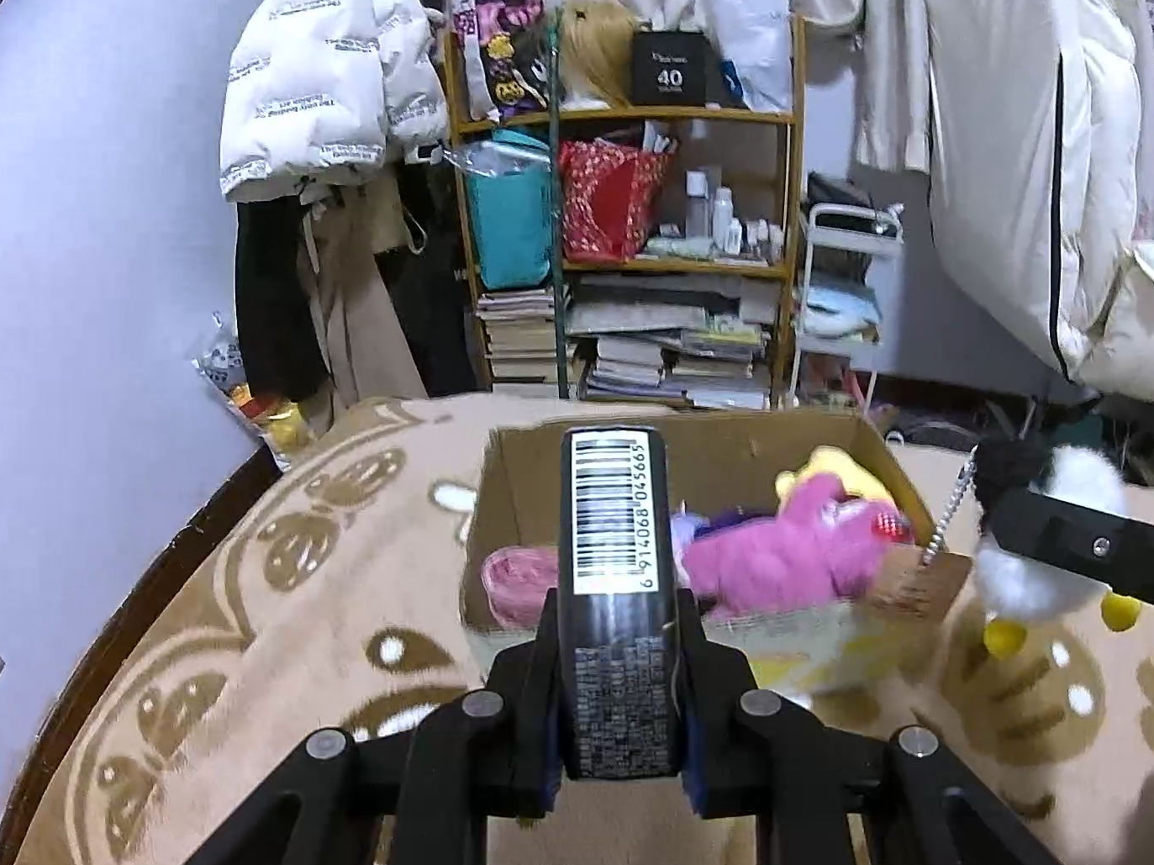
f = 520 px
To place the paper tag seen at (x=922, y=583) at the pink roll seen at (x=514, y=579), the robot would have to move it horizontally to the left in the image.
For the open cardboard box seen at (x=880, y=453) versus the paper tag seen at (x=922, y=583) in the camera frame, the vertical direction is up.
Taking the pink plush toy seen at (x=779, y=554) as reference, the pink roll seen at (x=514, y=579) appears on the left side in the photo.
